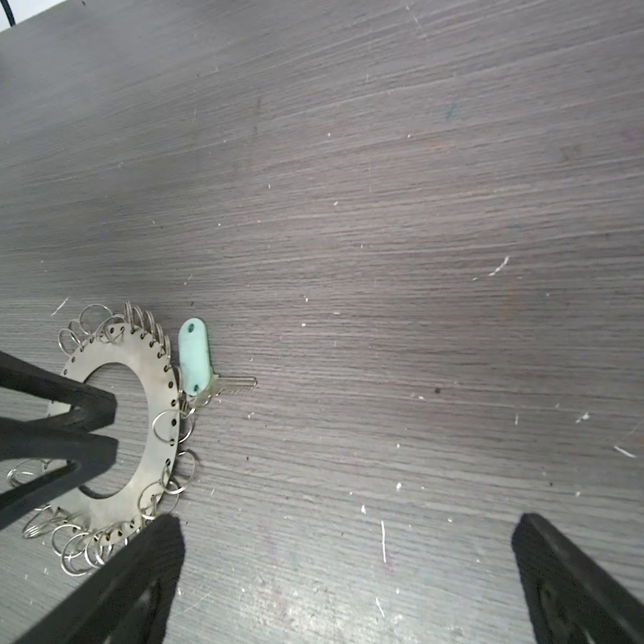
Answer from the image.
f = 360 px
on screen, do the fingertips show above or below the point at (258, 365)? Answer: below
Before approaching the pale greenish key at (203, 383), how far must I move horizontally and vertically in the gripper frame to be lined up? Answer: left 9.0 centimeters, then down 4.4 centimeters
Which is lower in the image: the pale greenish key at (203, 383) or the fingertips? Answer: the fingertips
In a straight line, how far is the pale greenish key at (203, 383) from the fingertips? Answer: 16.1 centimeters
